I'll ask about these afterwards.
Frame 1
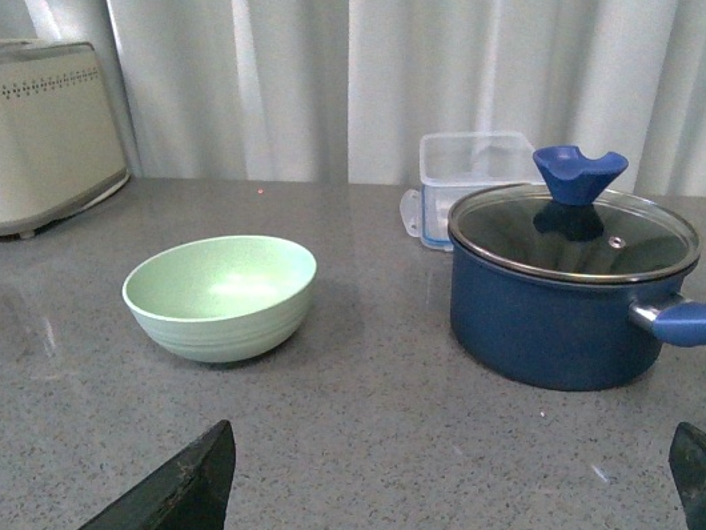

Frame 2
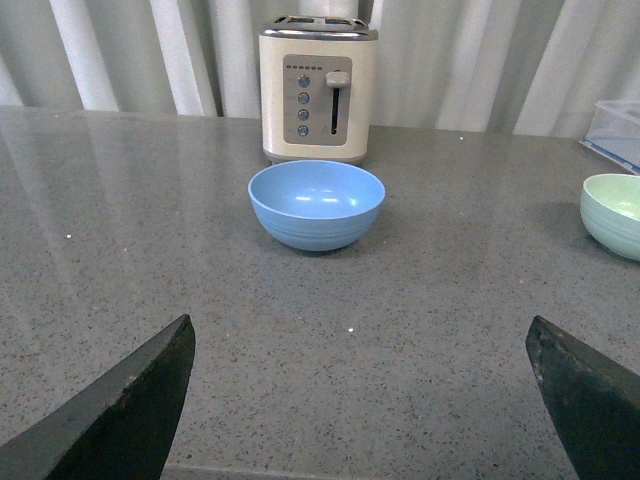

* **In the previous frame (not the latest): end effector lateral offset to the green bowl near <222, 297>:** Left by 16 cm
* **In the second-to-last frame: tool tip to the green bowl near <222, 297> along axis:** 31 cm
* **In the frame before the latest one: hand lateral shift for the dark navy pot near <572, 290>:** Right by 9 cm
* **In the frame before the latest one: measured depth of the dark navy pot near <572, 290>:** 32 cm
